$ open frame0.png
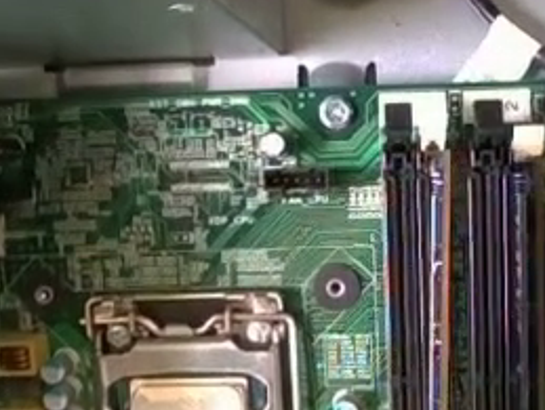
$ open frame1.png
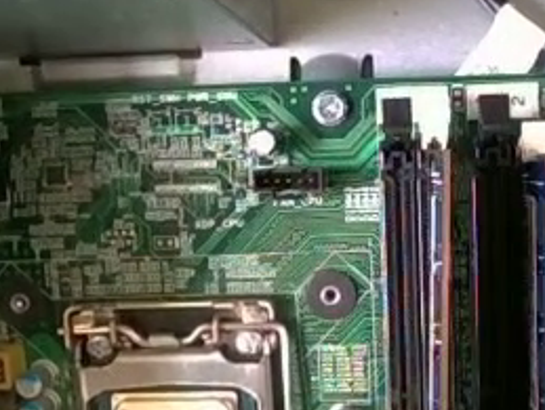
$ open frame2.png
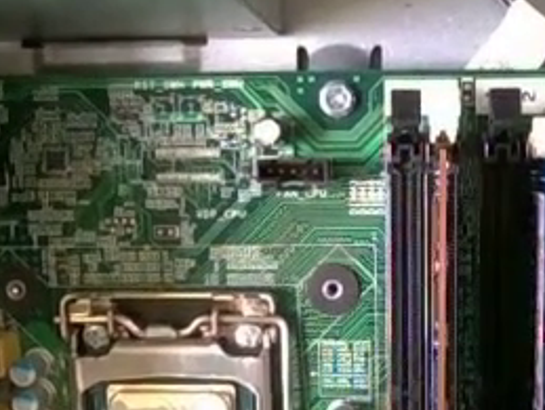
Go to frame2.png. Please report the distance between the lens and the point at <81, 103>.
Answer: 19.8 cm
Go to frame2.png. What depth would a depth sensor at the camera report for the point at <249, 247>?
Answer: 19.4 cm
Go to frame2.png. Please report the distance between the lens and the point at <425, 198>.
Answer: 16.7 cm
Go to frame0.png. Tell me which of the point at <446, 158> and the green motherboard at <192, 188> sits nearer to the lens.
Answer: the point at <446, 158>
